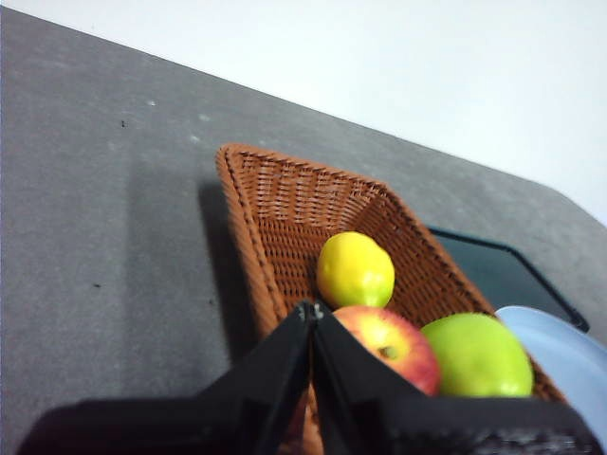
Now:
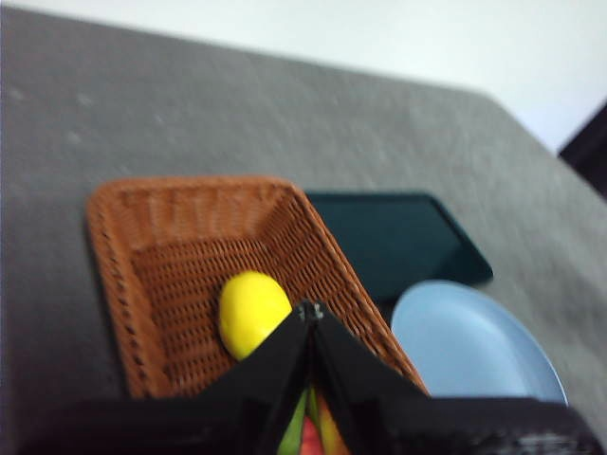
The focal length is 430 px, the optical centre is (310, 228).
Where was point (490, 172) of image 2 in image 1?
[571, 246]
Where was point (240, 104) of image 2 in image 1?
[330, 148]
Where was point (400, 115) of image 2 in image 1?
[475, 186]
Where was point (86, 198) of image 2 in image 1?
[200, 176]
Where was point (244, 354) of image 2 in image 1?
[346, 292]
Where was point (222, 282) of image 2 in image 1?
[317, 255]
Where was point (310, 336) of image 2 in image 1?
on the gripper
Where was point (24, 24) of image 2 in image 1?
[161, 66]
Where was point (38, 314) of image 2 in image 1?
[153, 241]
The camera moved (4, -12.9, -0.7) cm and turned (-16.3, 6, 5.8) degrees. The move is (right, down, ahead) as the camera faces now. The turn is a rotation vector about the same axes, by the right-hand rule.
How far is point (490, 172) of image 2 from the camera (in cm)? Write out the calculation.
Match in image 1: (571, 246)
Lens distortion: small
Corrected for the turn = (571, 246) rotated by (16.3, -6, -5.8) degrees = (515, 100)
Disparity in y = 100 - 172 = -72 px
Pixels from centre = 100 - 228 = -128 px
Depth = (focal length * move down - pixels from centre * move ahead) / disparity = (430 * (-12.9) - (-128) * (-0.7)) / (-72) = (-5547 - 89.6) / (-72) = -5636.6 / (-72) = 78.3 cm
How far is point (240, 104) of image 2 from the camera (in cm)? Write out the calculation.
Match in image 1: (330, 148)
Lens distortion: small
Corrected for the turn = (330, 148) rotated by (16.3, -6, -5.8) degrees = (269, 11)
Disparity in y = 11 - 104 = -93 px
Pixels from centre = 11 - 228 = -217 px
Depth = (focal length * move down - pixels from centre * move ahead) / disparity = (430 * (-12.9) - (-217) * (-0.7)) / (-93) = (-5547 - 151.9) / (-93) = -5698.9 / (-93) = 61.3 cm
